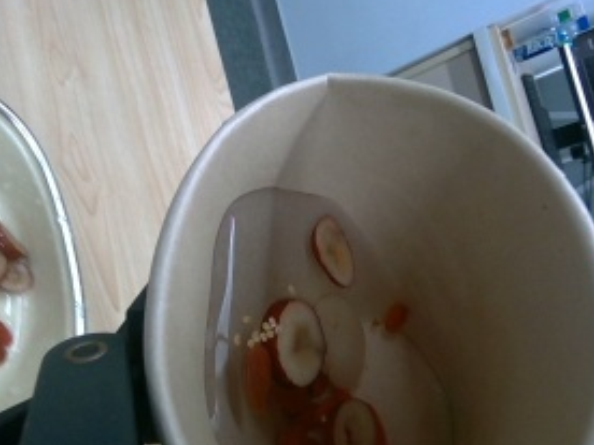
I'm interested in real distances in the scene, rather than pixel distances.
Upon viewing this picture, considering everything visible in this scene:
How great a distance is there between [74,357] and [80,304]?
0.431 feet

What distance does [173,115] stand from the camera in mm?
432

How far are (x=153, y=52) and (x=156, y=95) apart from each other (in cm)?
4.5

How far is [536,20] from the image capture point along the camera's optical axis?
4.189 feet

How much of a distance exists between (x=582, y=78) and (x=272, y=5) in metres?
1.099

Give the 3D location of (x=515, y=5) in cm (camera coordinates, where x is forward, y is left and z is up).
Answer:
(123.6, -58.6, 58.3)

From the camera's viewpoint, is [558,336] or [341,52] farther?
[341,52]

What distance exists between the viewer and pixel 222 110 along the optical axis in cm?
48.8

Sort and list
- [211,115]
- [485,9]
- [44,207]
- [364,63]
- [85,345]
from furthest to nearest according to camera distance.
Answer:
[364,63] → [485,9] → [211,115] → [44,207] → [85,345]

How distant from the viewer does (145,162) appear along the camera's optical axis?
1.291ft

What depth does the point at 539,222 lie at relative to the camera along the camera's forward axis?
3.26 inches

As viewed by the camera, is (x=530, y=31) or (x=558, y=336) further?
(x=530, y=31)

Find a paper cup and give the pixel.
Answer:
(397,282)

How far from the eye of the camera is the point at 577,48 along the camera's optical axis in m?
1.527

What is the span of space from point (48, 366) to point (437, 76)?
1.485m

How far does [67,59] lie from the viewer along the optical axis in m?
0.360

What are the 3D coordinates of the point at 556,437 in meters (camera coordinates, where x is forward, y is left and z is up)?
(0.069, -0.039, -0.033)

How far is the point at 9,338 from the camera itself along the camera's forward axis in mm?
186
